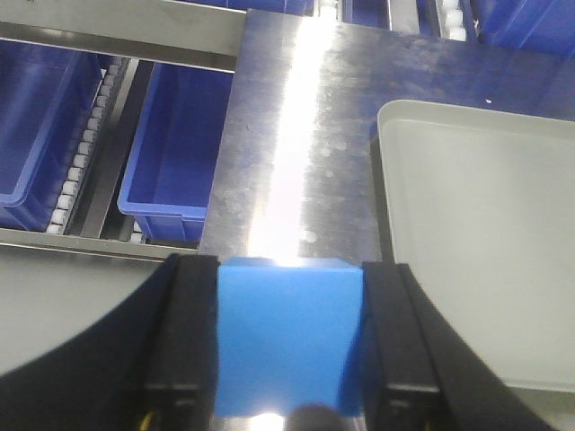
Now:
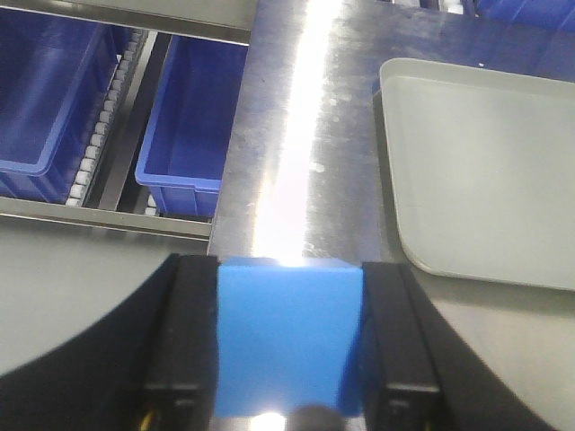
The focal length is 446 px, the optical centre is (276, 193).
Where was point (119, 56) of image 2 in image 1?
[103, 70]
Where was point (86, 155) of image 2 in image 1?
[69, 178]
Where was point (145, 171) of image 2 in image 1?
[129, 199]
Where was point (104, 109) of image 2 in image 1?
[88, 127]
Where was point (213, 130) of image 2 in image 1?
[202, 149]
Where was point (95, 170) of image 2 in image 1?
[78, 193]
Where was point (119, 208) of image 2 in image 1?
[102, 235]
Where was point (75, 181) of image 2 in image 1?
[57, 206]
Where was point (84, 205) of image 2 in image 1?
[66, 231]
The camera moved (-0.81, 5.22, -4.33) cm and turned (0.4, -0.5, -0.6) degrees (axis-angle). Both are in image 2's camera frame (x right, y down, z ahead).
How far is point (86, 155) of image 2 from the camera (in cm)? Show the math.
Match in image 1: (69, 178)
Lens distortion: small
Corrected for the turn = (69, 178) rotated by (-0.4, 0.5, 0.6) degrees = (74, 179)
Disparity in y = 179 - 155 = 24 px
Pixels from centre = 179 - 193 = -14 px
Depth = (focal length · move down - pixels from centre · move ahead) / disparity = (446 · 5.22 - (-14) · (-4.33)) / 24 = (2328.12 - 60.62) / 24 = 2267.5 / 24 = 94.5 cm
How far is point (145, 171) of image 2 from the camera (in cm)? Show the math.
Match in image 1: (129, 199)
Lens distortion: small
Corrected for the turn = (129, 199) rotated by (-0.4, 0.5, 0.6) degrees = (133, 201)
Disparity in y = 201 - 171 = 30 px
Pixels from centre = 201 - 193 = 8 px
Depth = (focal length · move down - pixels from centre · move ahead) / disparity = (446 · 5.22 - 8 · (-4.33)) / 30 = (2328.12 - (-34.64)) / 30 = 2362.76 / 30 = 78.8 cm
